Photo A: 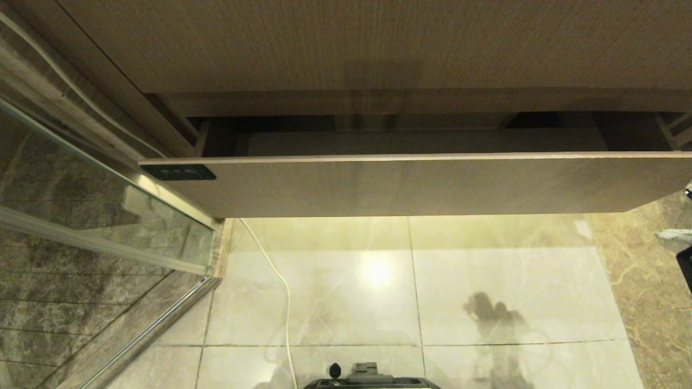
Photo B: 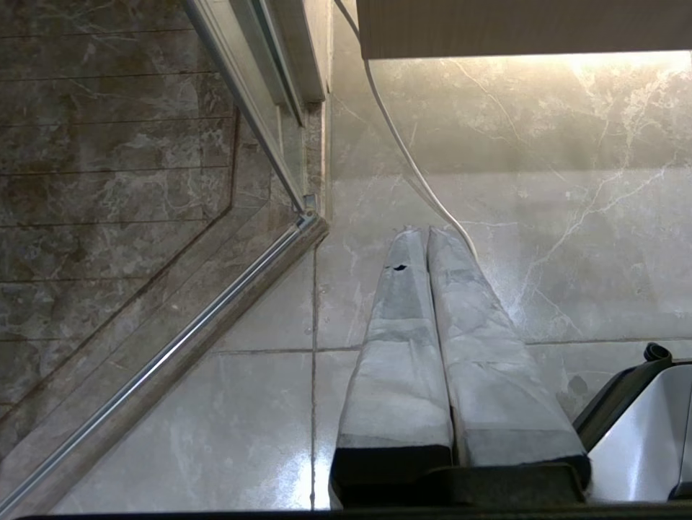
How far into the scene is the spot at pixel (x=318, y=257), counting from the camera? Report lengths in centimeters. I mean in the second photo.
63cm
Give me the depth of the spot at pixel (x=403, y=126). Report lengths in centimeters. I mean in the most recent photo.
68cm
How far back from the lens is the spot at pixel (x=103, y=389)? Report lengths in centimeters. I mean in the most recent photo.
57cm
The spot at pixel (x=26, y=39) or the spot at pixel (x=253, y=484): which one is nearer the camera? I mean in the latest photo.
The spot at pixel (x=253, y=484)
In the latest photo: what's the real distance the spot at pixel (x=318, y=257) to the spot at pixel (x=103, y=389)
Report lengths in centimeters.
30cm
